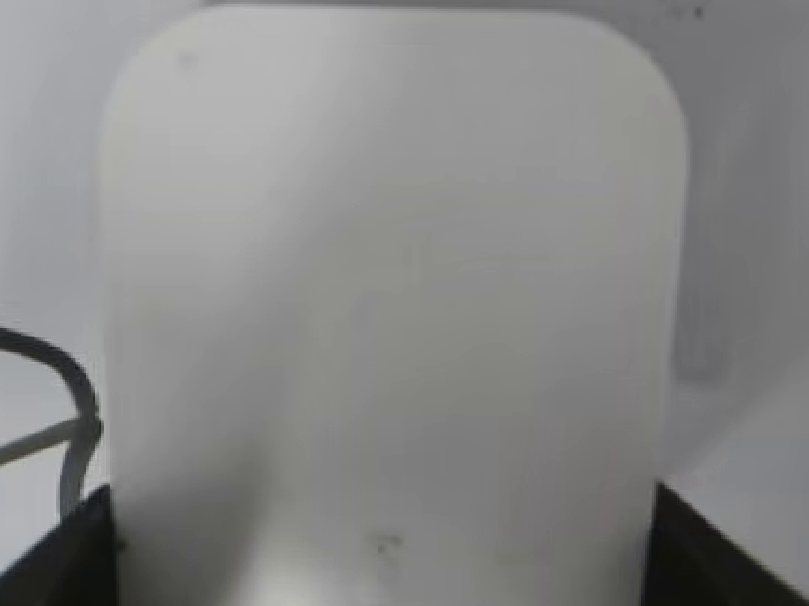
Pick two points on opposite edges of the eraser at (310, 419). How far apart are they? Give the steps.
Real size ~ 6.1 cm
Edge pixels: (107, 419), (662, 419)
Apparent size = 662 - 107 = 555 px
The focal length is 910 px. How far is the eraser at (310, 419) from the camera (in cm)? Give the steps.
Depth = focal length * real size / apparent size = 910 * 6.1 / 555 = 10.0 cm
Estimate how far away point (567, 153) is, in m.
0.093
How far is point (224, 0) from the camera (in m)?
0.129
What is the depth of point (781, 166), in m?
0.132
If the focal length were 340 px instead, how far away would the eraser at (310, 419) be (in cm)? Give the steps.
Depth = focal length * real size / apparent size = 340 * 6.1 / 555 = 3.7 cm
